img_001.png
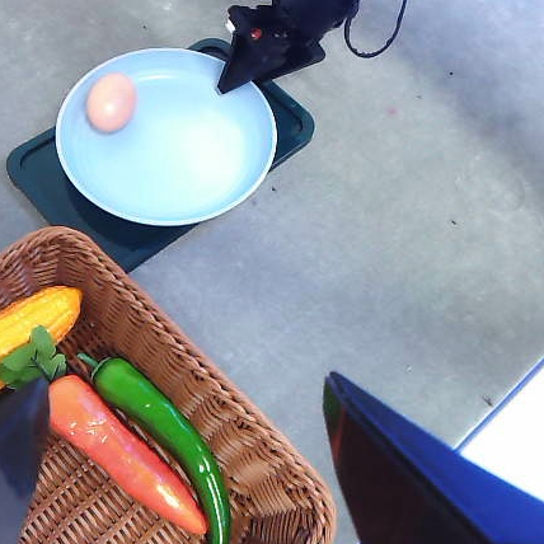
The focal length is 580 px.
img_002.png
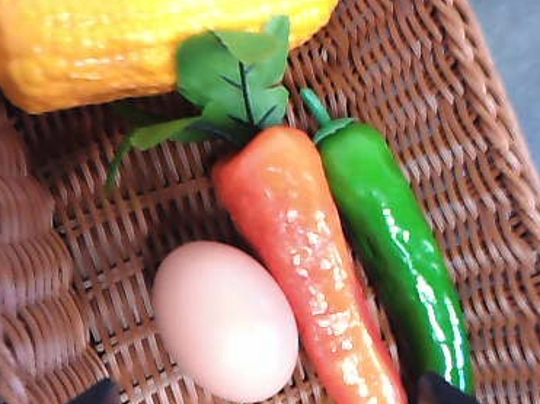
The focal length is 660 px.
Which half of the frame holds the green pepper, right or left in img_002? right
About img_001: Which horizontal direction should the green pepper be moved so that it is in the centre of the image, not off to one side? right
